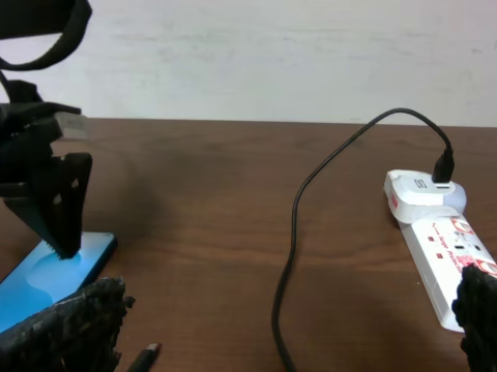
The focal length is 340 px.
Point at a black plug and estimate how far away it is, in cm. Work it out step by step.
Location: (443, 169)
Edges: (439, 182), (449, 148)
Size in the image = √((449 - 439)² + (182 - 148)²) = 35 px
Actual size ≈ 3.5 cm
Distance from the camera = focal length × actual size / size in the image = 340 × 3.5 / 35 = 34.0 cm
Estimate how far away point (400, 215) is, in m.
0.332
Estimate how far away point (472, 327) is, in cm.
8.5
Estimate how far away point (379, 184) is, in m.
0.434
